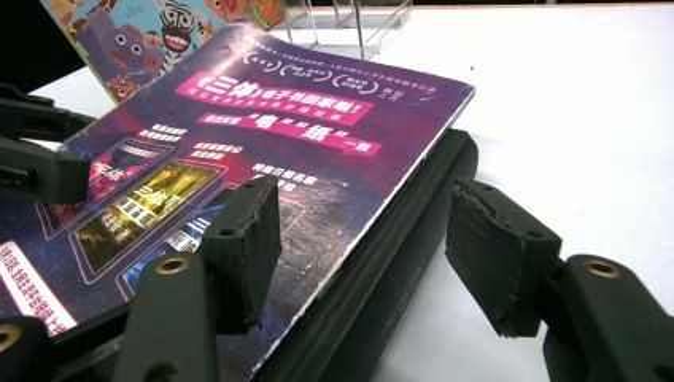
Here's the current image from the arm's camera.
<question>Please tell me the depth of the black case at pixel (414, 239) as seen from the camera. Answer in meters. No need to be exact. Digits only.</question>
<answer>0.14</answer>
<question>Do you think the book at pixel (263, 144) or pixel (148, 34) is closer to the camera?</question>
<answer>book at pixel (263, 144)</answer>
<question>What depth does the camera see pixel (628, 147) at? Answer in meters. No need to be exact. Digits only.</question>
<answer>0.20</answer>
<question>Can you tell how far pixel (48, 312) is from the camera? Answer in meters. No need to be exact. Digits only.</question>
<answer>0.13</answer>
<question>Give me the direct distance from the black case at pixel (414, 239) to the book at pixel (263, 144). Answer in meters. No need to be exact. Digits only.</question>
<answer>0.09</answer>
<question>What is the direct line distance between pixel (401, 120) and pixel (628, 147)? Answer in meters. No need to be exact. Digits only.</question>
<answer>0.14</answer>
